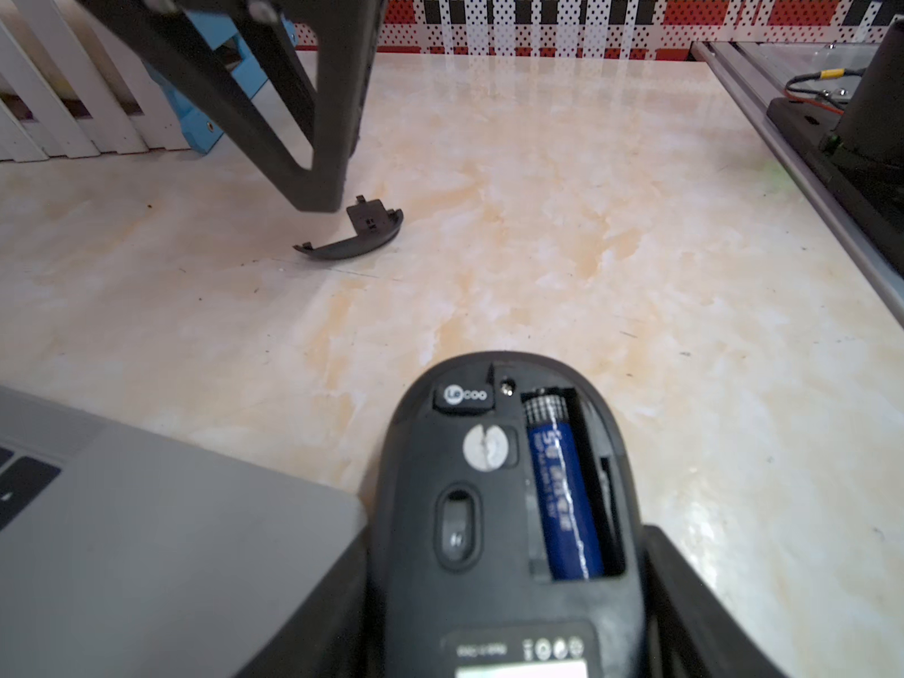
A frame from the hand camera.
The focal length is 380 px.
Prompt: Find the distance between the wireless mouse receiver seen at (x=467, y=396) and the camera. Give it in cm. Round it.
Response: About 9 cm.

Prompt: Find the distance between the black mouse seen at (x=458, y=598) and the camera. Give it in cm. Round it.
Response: About 7 cm.

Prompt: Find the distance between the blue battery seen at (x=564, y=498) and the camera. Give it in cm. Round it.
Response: About 8 cm.

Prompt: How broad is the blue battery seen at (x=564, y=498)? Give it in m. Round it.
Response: About 0.01 m.

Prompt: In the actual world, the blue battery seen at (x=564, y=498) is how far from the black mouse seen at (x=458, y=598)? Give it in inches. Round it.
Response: About 1 in.

